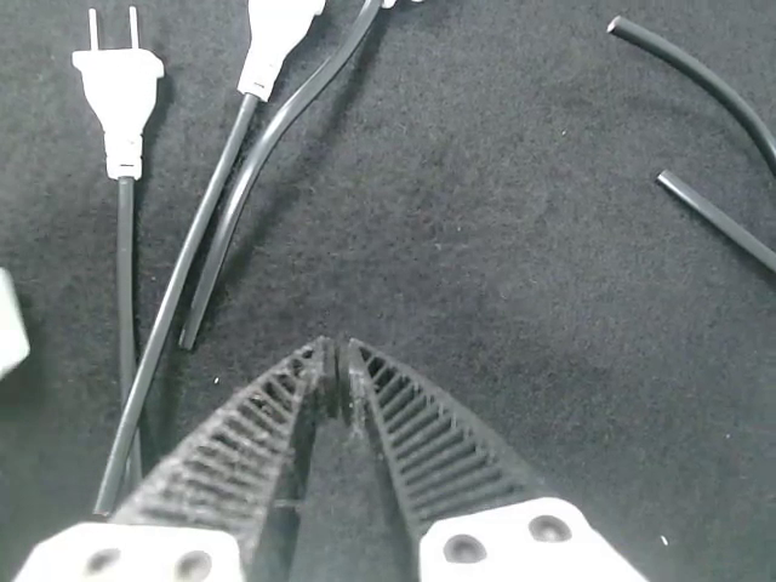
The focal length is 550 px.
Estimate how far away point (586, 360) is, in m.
0.167
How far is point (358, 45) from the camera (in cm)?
17.5
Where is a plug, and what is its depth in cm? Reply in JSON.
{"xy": [119, 78], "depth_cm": 16.7}
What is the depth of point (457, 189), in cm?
17.3
